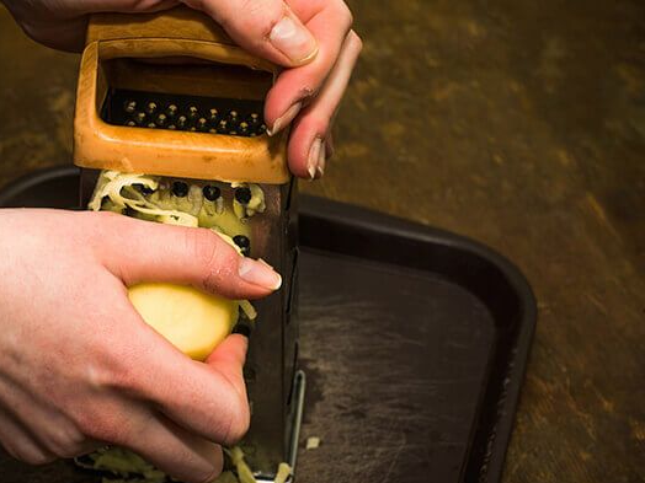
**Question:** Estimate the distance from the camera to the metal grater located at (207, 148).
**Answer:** 21.4 inches.

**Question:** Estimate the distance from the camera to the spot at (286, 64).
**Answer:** 22.1 inches.

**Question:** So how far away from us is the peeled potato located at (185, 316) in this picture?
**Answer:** 21.4 inches.

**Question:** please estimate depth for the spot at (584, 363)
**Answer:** 27.7 inches.

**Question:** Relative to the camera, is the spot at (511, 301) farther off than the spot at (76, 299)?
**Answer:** Yes.

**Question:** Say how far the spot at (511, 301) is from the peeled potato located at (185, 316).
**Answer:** 8.6 inches.

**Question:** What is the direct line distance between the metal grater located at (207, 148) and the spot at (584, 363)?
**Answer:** 10.2 inches.

